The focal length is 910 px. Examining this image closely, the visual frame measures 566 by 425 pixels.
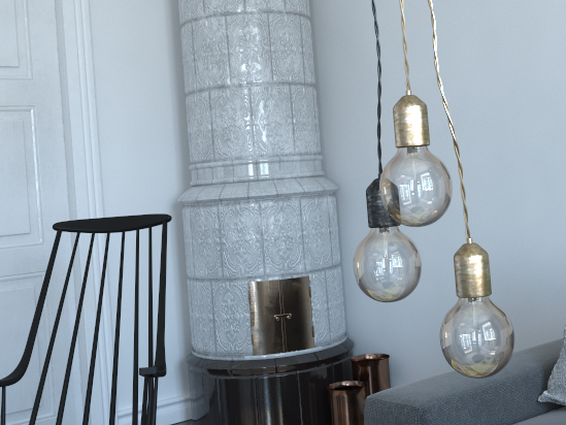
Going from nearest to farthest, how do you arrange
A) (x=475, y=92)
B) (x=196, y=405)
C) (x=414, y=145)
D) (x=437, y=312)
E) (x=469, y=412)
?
(x=414, y=145), (x=469, y=412), (x=475, y=92), (x=437, y=312), (x=196, y=405)

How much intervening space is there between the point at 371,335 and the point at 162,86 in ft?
5.01

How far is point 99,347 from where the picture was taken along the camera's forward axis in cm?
410

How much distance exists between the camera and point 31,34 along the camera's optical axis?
4.01m

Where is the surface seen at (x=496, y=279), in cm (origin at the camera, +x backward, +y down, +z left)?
(-355, 26, -84)

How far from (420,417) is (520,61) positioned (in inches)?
63.2

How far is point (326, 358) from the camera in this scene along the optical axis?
3.95 m

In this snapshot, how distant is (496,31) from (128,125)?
1750 millimetres

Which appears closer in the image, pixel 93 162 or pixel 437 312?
pixel 437 312

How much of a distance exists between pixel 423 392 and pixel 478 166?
139cm

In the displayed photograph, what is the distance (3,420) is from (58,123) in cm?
176

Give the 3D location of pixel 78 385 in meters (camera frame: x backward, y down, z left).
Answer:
(-4.12, 0.75, 0.89)

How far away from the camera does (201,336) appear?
4.04m

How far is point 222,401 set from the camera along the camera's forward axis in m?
3.94

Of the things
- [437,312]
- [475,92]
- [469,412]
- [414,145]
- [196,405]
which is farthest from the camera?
[196,405]

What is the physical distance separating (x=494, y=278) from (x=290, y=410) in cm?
104

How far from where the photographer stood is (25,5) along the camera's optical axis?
157 inches

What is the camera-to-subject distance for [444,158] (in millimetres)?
3715

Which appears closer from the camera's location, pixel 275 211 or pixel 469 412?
pixel 469 412

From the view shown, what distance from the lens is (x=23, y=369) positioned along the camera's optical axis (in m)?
2.73

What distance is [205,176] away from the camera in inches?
158

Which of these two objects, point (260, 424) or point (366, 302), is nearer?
point (260, 424)

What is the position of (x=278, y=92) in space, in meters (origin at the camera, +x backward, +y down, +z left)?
(-3.94, -0.52, 0.02)
